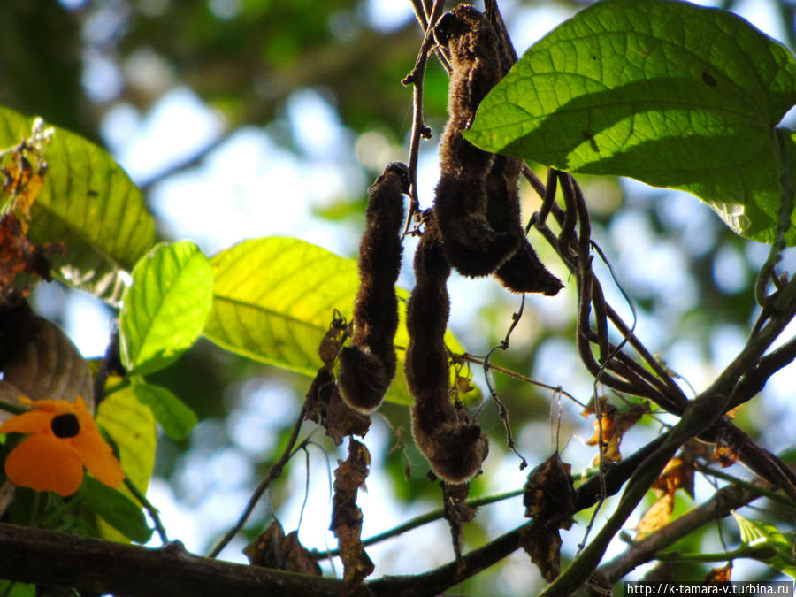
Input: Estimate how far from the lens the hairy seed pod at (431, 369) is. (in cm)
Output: 36.9
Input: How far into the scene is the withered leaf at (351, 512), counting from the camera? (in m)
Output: 0.388
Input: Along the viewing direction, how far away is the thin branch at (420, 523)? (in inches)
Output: 17.6
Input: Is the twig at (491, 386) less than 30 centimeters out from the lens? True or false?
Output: false
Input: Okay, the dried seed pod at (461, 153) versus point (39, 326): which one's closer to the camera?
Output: dried seed pod at (461, 153)
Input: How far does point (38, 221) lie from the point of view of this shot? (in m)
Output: 0.534
